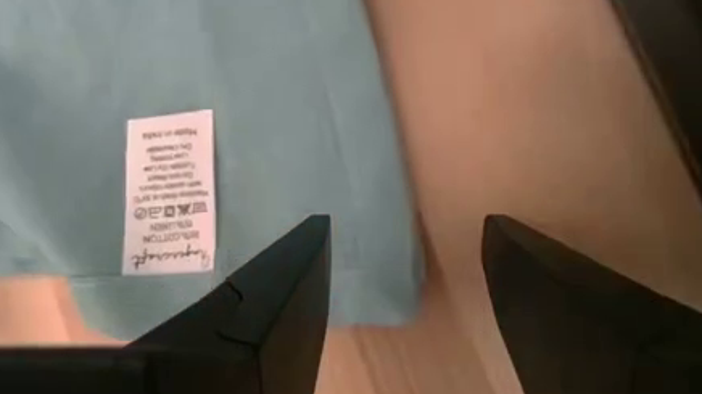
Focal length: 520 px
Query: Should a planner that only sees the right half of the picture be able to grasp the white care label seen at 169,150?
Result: no
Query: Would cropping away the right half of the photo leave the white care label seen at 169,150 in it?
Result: yes
